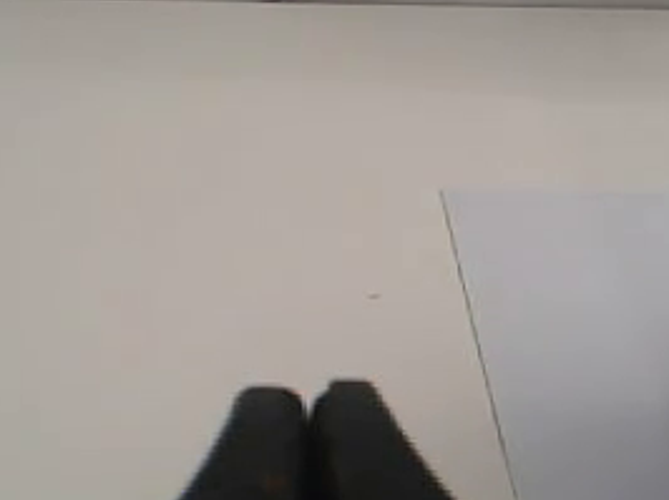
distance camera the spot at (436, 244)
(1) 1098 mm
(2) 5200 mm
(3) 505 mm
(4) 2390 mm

(3) 505 mm

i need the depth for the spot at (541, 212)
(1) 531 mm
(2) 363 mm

(1) 531 mm

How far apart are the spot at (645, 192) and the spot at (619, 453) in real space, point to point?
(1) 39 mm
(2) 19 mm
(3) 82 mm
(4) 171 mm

(4) 171 mm

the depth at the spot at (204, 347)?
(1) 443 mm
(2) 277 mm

(1) 443 mm

